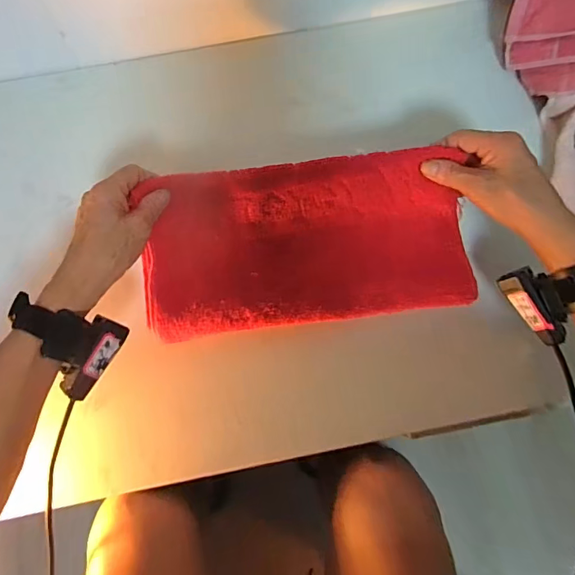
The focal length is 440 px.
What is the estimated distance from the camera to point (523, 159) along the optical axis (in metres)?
0.395

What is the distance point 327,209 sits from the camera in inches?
17.90

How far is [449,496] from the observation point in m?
0.901

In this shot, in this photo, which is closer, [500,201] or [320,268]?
[500,201]

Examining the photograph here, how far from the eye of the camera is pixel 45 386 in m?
0.335

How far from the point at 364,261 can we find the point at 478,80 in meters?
0.305

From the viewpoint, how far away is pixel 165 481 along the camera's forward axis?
1.481ft

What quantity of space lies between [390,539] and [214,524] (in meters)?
0.380

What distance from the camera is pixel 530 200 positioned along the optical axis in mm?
384

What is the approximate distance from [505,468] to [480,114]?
0.614 meters

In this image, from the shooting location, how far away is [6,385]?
0.997 feet

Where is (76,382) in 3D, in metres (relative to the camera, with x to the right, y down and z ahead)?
(-0.179, 0.074, 0.374)

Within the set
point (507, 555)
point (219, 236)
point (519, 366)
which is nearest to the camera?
point (219, 236)

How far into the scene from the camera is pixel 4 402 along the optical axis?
300 mm

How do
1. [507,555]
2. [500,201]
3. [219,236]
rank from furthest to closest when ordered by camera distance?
[507,555] → [219,236] → [500,201]

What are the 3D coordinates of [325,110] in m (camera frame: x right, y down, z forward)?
(0.048, -0.232, 0.534)

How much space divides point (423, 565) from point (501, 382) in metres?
0.204

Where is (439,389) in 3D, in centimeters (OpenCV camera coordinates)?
(17.1, 10.7, 55.8)

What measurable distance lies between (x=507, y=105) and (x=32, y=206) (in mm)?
598

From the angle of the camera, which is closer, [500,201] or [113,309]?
[500,201]

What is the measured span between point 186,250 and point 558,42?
0.469m

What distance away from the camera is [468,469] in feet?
2.915
